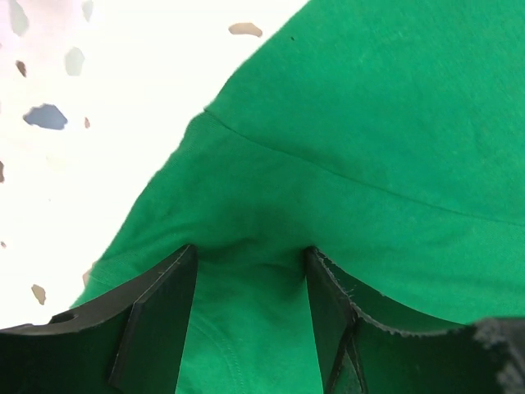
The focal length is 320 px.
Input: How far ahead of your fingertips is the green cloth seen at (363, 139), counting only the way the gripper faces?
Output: 3.1cm
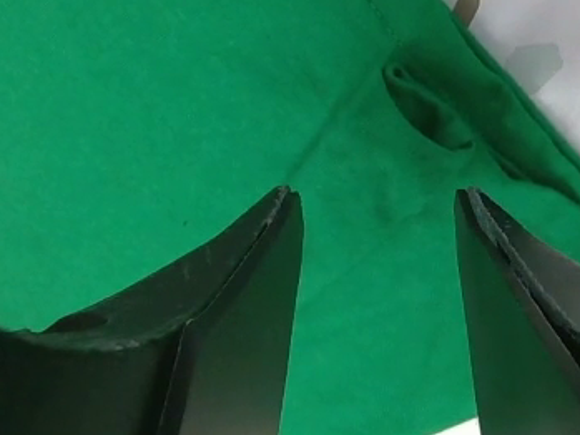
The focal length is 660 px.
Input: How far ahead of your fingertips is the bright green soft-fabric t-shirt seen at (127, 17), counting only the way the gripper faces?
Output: 5.6cm
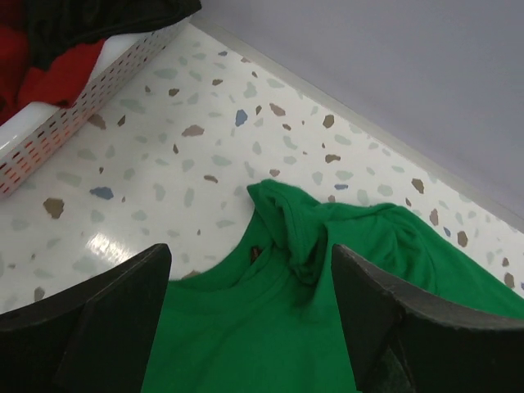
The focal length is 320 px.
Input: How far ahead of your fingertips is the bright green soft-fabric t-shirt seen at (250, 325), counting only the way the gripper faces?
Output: 2.0cm
